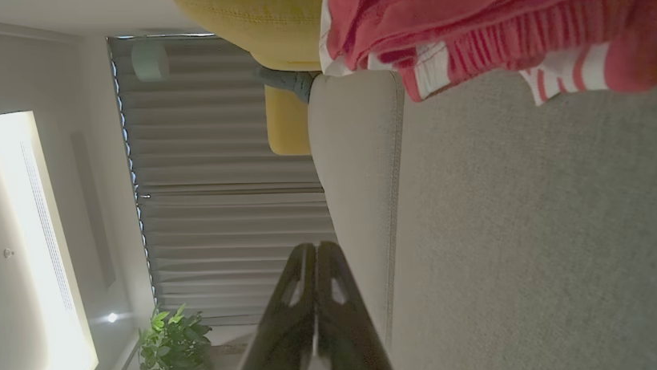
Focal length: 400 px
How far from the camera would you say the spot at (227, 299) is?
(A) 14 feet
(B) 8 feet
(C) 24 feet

(A) 14 feet

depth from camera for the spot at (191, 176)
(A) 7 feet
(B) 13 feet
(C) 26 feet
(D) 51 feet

(B) 13 feet

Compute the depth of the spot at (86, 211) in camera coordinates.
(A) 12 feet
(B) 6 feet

(A) 12 feet

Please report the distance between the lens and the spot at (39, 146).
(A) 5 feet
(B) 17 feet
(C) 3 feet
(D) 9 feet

(D) 9 feet

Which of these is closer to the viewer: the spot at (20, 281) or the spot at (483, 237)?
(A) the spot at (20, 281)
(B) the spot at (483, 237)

(B) the spot at (483, 237)

